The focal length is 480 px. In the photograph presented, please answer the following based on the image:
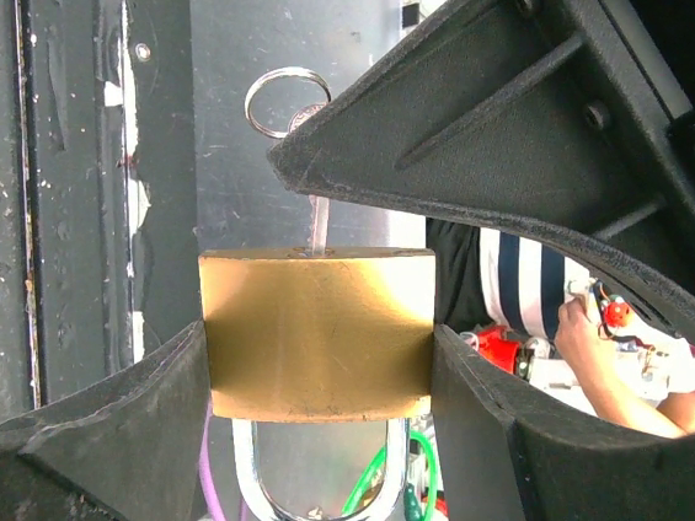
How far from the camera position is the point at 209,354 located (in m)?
0.132

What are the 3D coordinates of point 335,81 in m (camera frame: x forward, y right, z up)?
(0.573, -0.015, 0.210)

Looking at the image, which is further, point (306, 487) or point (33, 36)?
point (306, 487)

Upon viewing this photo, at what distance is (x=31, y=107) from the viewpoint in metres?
0.300

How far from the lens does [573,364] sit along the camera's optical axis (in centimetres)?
88.3

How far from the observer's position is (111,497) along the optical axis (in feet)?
0.244

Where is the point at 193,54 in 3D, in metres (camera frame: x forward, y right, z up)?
(0.400, -0.127, 0.170)

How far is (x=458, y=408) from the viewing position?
0.340 feet

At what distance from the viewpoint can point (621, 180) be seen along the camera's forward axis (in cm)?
11.1

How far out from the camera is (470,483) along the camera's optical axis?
0.307ft

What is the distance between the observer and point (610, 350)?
85.3 cm

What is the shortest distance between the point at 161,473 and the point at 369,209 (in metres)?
0.561

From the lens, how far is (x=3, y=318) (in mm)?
285

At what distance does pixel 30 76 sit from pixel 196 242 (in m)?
0.159

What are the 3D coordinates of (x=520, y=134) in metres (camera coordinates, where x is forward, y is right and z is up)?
(0.115, 0.041, 0.030)

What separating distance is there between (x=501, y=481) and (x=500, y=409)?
0.012 meters

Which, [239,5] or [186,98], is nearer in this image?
[186,98]

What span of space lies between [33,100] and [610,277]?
1.101 ft

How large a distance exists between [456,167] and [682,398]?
0.918m

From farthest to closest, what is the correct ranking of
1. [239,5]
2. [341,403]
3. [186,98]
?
[239,5] → [186,98] → [341,403]

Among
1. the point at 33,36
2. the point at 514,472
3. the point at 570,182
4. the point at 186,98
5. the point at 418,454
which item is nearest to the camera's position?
the point at 514,472

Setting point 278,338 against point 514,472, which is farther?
point 278,338

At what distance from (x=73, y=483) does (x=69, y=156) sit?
0.310 meters
